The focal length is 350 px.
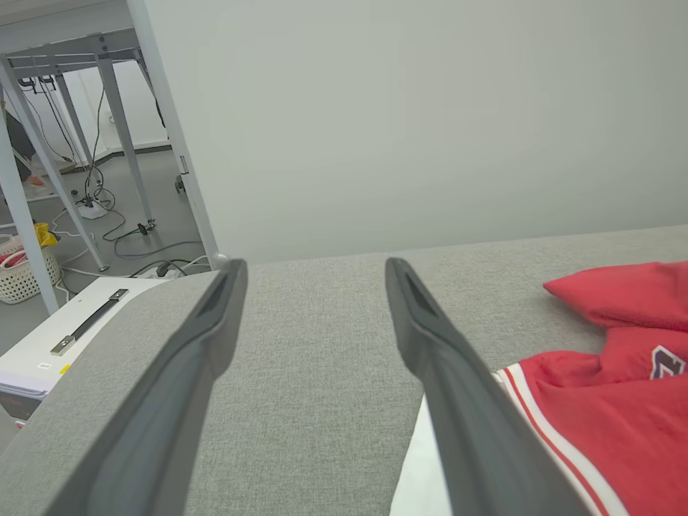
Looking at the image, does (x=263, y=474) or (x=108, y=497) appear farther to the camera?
(x=263, y=474)

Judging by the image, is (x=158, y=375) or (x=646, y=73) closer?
(x=158, y=375)

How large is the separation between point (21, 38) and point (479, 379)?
0.975m

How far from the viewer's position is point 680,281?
266mm

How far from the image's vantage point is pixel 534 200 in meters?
0.643

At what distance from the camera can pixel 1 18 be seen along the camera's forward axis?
52.8 cm

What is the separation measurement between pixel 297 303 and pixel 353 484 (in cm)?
18.2

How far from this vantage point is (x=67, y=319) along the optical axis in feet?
2.252

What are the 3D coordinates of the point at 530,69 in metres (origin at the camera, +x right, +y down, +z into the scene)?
(0.274, -0.278, 0.533)

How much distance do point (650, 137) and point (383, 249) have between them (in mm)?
454

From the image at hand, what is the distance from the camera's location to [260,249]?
711 mm

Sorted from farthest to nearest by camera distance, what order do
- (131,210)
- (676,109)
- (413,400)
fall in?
(131,210)
(676,109)
(413,400)

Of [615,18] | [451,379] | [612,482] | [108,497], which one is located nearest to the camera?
[108,497]

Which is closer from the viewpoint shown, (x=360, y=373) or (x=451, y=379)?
(x=451, y=379)

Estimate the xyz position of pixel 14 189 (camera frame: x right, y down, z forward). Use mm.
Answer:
(-820, -170, 757)

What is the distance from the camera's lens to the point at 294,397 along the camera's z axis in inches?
10.42

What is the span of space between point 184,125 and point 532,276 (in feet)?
1.854

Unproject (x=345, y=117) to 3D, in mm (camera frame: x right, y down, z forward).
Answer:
(3, -232, 569)

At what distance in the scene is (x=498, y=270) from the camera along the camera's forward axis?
386 mm

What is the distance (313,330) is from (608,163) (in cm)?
58.1

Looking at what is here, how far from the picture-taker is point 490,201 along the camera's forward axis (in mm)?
644

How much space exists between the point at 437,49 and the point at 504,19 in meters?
0.094

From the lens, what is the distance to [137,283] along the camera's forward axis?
79.5 centimetres
